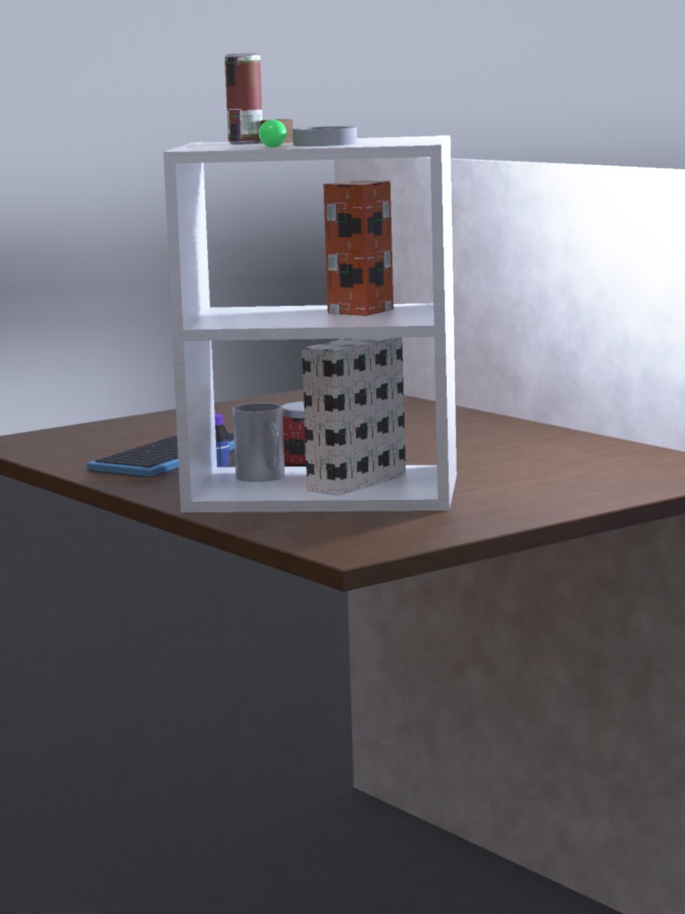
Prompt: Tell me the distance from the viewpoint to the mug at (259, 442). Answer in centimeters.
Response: 314 cm.

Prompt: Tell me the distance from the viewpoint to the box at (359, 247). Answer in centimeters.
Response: 305 cm.

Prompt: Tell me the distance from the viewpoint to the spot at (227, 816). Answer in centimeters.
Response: 416 cm.

